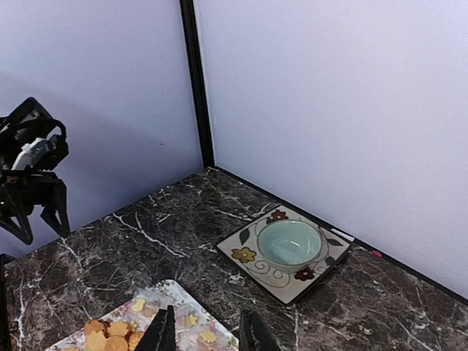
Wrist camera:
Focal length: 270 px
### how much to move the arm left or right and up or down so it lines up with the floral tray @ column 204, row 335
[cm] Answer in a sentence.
It needs 0.5 centimetres left and 29.4 centimetres down.

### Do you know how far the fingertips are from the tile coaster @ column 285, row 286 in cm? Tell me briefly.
Something like 40.4 centimetres.

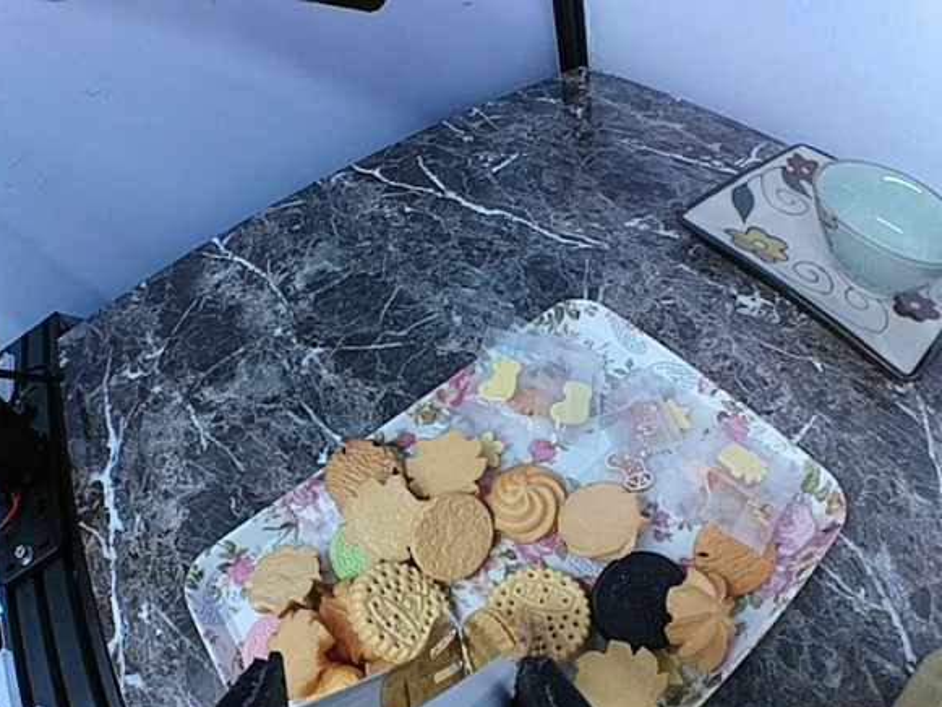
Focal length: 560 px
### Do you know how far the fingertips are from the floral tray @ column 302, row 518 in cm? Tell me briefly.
Something like 20.6 centimetres.

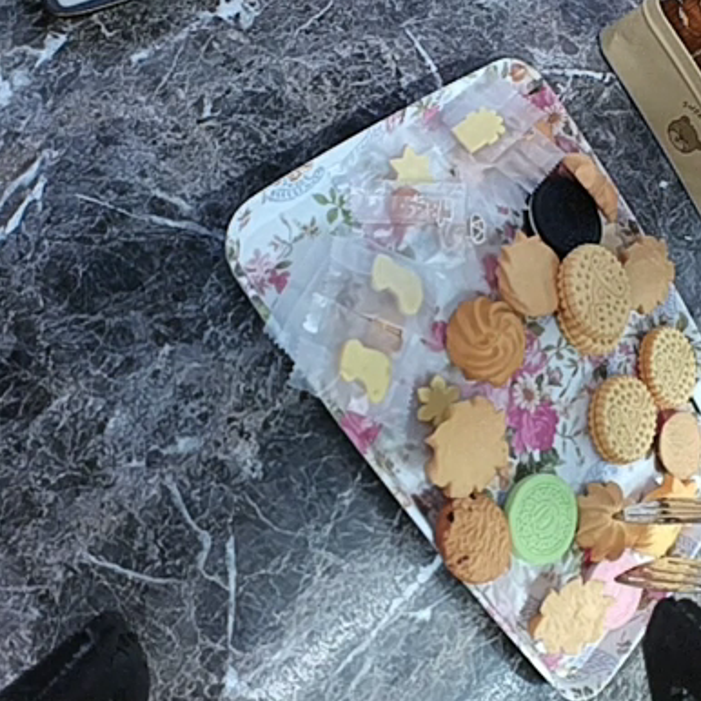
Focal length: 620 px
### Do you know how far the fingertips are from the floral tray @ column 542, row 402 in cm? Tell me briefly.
Something like 22.2 centimetres.

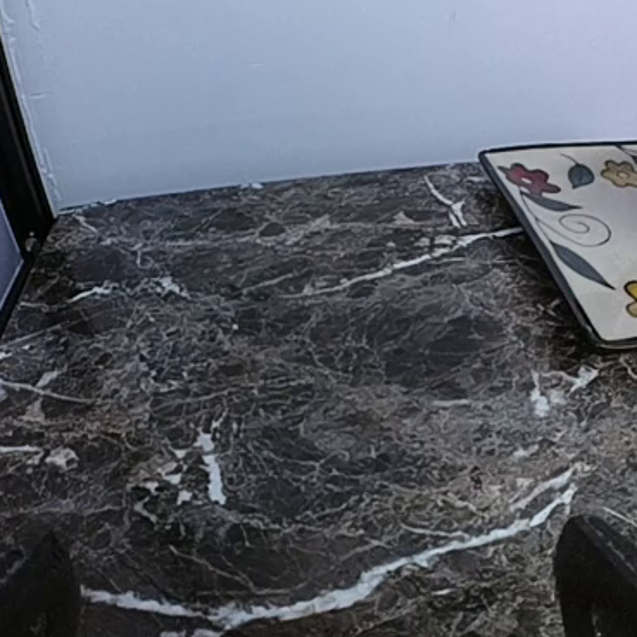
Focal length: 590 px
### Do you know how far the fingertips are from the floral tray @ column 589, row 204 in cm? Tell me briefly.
Something like 34.3 centimetres.

